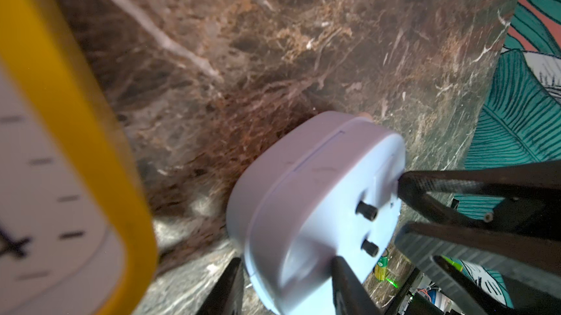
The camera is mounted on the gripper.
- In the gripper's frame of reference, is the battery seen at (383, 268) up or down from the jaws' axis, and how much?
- 6.6 in down.
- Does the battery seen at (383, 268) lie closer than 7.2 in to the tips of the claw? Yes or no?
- No.
